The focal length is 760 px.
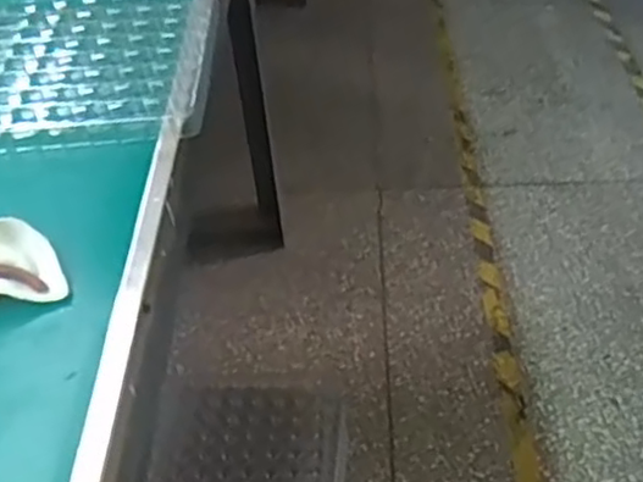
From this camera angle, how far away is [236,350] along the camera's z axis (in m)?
1.463

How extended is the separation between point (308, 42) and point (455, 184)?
0.627 m

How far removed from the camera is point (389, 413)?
1.322m

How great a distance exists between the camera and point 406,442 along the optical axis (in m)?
1.271

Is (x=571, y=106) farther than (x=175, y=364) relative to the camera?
Yes

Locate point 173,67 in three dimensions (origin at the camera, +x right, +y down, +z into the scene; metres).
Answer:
(-0.143, -0.168, 0.796)

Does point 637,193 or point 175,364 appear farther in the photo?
point 637,193

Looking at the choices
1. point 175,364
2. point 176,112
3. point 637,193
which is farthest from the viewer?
point 637,193

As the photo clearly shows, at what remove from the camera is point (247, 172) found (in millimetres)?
1587

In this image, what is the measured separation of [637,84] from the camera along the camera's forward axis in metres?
2.008

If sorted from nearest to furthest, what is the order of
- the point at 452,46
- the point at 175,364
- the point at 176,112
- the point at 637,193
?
the point at 176,112 < the point at 175,364 < the point at 637,193 < the point at 452,46

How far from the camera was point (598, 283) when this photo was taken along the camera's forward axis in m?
1.525

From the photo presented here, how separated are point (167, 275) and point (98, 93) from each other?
9.61 inches

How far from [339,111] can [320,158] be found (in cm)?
17.0

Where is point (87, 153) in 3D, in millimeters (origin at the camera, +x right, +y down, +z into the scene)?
(-207, -75, 715)

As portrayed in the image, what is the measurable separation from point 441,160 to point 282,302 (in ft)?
1.858

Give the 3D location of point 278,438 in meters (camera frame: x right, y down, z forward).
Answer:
(-0.063, 0.303, 1.137)

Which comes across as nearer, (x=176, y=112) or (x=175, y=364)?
(x=176, y=112)

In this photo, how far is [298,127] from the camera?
1.888m

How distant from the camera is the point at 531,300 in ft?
4.929

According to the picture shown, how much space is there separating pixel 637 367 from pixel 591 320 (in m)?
0.143

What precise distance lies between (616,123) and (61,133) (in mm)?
1527

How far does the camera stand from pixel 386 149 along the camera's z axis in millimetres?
1892
